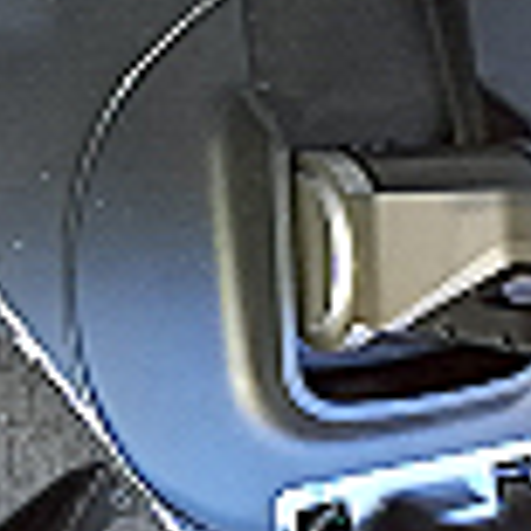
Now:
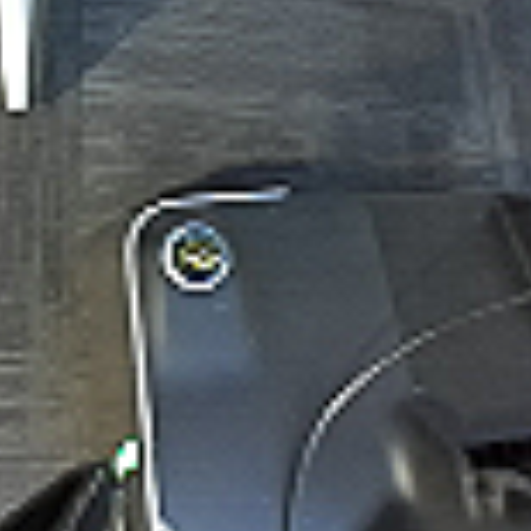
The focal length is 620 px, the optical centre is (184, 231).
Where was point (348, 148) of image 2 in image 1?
out of view
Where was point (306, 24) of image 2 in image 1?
out of view
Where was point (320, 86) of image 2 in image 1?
out of view
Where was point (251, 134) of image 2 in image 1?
out of view
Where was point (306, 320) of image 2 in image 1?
out of view
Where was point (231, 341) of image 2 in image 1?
out of view
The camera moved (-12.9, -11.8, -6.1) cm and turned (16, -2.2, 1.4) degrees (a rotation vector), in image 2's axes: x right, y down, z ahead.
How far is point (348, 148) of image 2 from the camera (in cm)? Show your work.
Same point in image 1: out of view, so can't triangulate
Depth ≈ 88.5 cm
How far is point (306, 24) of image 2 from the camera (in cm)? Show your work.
Same point in image 1: out of view, so can't triangulate
Depth ≈ 91.6 cm
